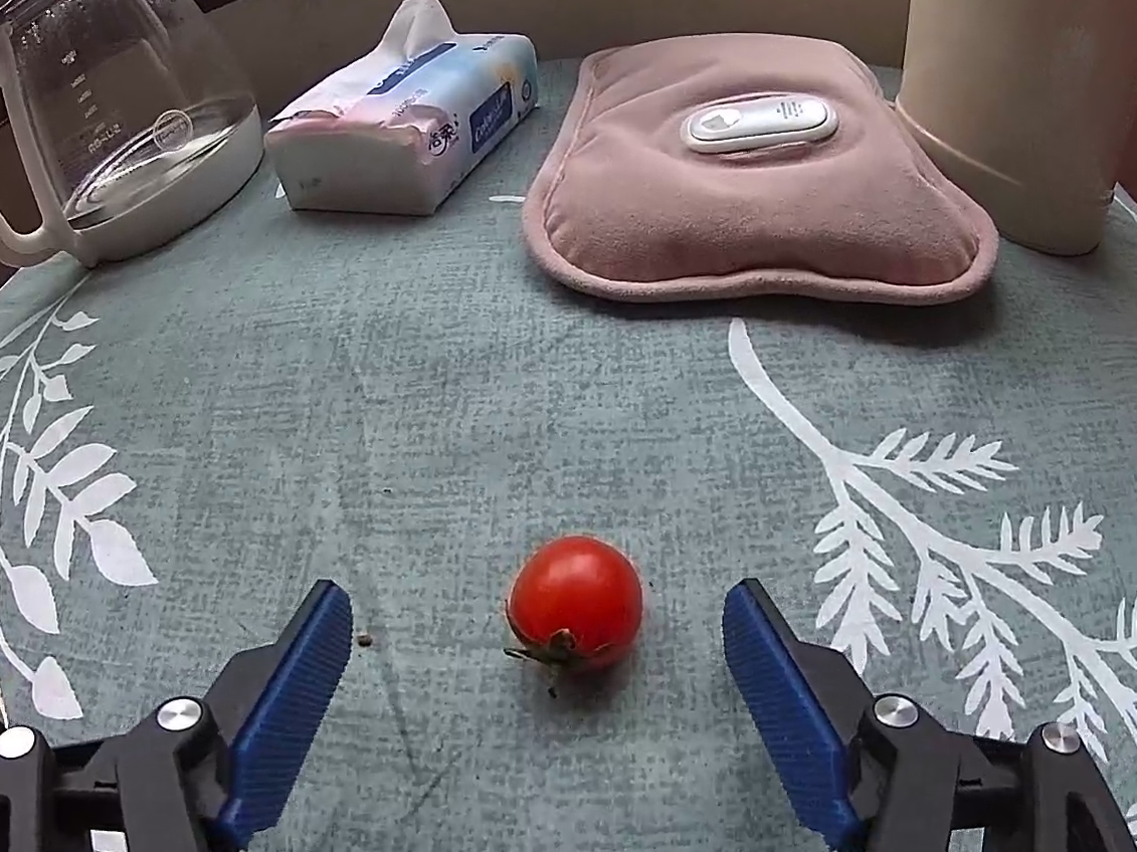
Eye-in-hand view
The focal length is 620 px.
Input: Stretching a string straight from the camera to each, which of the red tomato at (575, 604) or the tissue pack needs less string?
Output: The red tomato.
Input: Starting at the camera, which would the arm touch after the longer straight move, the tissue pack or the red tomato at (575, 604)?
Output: The tissue pack.
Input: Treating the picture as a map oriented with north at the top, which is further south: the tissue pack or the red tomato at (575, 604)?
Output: The red tomato.
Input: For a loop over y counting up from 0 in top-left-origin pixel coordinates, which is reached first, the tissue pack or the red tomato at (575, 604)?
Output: The tissue pack.
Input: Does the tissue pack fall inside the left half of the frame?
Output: Yes.
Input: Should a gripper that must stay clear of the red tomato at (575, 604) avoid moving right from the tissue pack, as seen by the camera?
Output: Yes.
